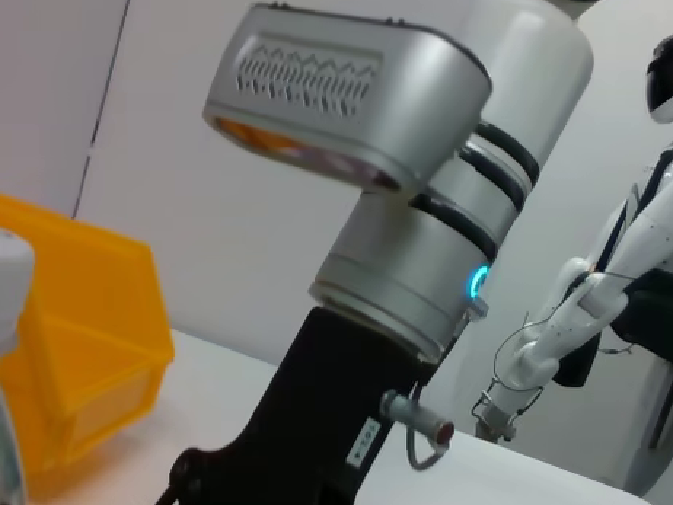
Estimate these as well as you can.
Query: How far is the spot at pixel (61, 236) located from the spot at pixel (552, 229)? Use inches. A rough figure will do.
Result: 84 inches
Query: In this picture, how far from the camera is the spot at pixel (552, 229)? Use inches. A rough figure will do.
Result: 99 inches
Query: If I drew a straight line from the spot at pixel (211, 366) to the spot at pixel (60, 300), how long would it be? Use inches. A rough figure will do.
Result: 9 inches
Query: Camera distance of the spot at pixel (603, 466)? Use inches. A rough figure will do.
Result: 98 inches
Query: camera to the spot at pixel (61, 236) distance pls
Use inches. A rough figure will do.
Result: 21 inches
